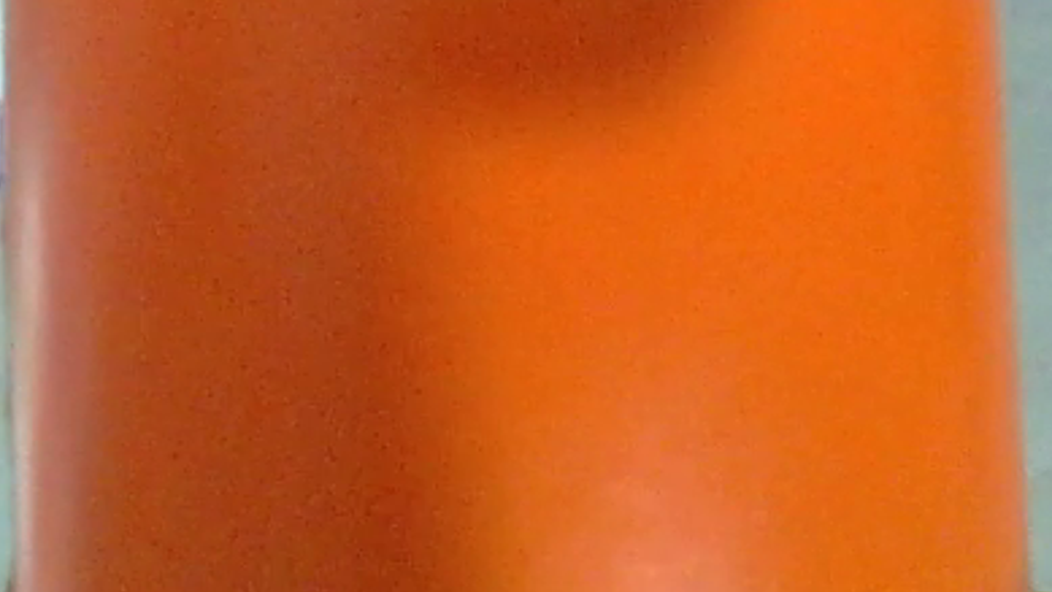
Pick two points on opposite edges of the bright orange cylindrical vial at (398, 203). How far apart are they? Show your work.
True span ≈ 5.1 cm
Endpoints: (9, 209), (1001, 196)
Apparent span = √((1001 - 9)² + (209 - 196)²) = 992 px
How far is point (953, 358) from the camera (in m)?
0.053
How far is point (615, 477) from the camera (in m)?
0.047
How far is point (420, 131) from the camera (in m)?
0.046
